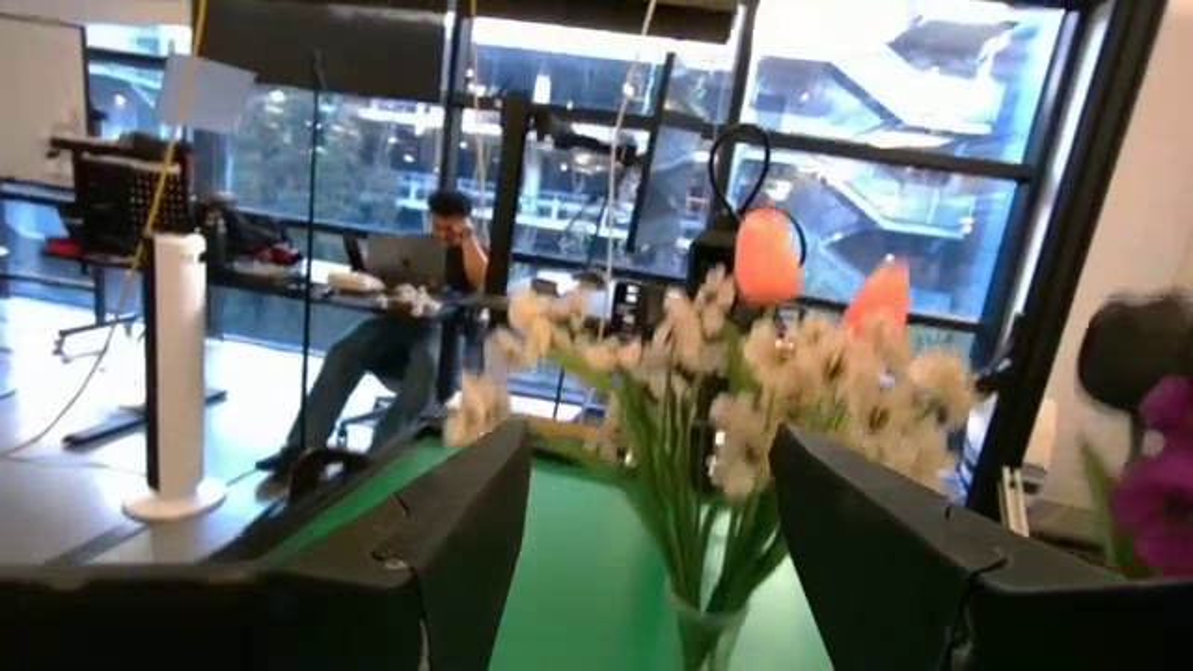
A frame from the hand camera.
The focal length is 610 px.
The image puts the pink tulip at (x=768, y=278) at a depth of 31.8 centimeters.
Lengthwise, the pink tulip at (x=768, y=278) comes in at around 5.2 centimeters.
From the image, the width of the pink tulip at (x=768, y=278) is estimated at 3.3 centimeters.
